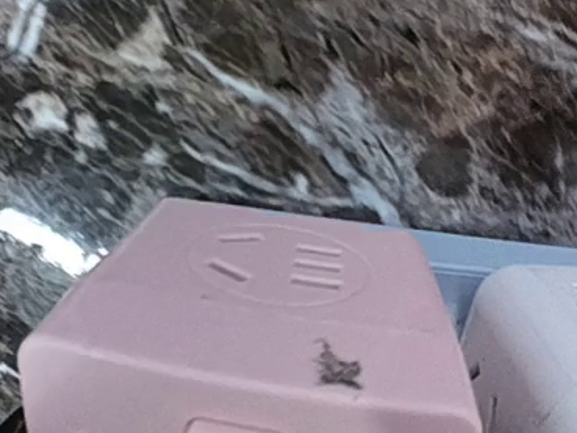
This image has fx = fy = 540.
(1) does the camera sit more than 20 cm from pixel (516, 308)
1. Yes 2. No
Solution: 2
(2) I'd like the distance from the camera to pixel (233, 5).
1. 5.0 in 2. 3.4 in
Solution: 1
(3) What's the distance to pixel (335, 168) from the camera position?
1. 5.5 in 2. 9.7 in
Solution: 1
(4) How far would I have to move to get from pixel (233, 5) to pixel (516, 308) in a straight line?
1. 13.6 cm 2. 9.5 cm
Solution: 2
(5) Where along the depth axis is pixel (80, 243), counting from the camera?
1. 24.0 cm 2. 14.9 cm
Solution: 2
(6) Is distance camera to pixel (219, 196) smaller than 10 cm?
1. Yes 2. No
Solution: 2
